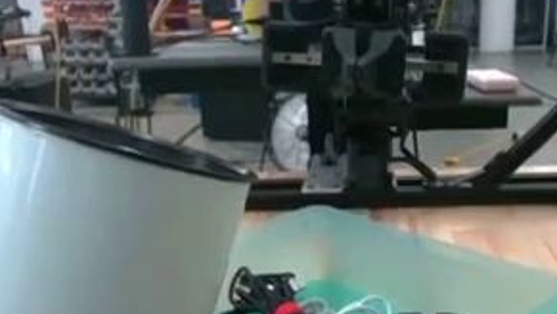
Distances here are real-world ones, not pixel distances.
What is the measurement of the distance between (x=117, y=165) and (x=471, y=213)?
1.803 feet

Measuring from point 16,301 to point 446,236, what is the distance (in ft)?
1.60

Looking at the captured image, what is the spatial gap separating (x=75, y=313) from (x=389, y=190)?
1.810 ft

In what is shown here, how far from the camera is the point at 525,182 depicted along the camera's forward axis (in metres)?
0.73

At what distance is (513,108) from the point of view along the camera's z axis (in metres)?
1.08

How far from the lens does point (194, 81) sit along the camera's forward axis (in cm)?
114.8

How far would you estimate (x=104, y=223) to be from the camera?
22.8cm

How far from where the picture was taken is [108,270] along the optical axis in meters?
0.23

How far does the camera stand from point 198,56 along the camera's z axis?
1145 mm

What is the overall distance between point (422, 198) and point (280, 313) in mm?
368

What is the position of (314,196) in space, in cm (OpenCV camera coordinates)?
(4.6, 4.9, 76.1)

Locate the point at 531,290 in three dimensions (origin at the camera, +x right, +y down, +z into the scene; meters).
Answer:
(0.169, 0.088, 0.391)

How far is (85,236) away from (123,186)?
0.02m

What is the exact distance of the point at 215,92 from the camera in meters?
1.14

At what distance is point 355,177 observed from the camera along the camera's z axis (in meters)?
0.75

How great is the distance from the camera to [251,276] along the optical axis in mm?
469

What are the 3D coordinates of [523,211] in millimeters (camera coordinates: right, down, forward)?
(286, 62, 690)

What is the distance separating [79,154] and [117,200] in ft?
0.07
